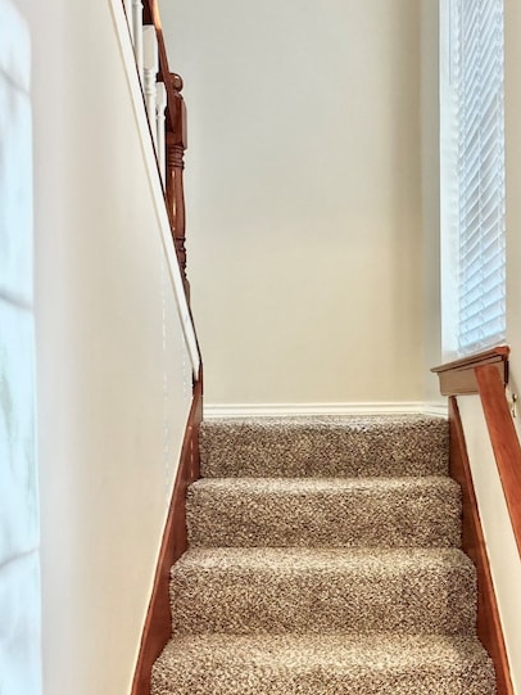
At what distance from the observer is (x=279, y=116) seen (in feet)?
11.5

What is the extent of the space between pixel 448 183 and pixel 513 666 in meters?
1.80

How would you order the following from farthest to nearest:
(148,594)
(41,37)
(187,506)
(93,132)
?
(187,506), (148,594), (93,132), (41,37)

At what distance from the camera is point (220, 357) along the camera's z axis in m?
3.46

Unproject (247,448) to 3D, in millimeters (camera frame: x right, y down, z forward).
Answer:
(-46, 355, 2556)

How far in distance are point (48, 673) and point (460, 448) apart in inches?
57.2

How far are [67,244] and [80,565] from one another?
58cm

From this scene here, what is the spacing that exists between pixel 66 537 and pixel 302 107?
270 centimetres

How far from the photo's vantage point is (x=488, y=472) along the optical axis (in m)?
1.88

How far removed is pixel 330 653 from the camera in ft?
5.82

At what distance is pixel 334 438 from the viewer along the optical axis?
2.53 meters

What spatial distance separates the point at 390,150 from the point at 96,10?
2074 millimetres

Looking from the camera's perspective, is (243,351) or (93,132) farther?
(243,351)

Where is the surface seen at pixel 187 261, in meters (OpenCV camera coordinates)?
(-0.33, -0.39, 3.50)

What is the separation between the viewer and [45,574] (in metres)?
1.18

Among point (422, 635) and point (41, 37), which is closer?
point (41, 37)

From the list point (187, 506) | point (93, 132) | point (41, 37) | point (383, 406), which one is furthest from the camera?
point (383, 406)

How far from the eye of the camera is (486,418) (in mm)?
1628

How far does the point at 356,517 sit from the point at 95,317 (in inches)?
42.7

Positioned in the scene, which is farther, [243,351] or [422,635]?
[243,351]

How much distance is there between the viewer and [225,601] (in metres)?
1.96

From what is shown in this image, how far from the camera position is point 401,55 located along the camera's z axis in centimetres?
346

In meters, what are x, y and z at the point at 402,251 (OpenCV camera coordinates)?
(0.66, -0.44, 3.42)
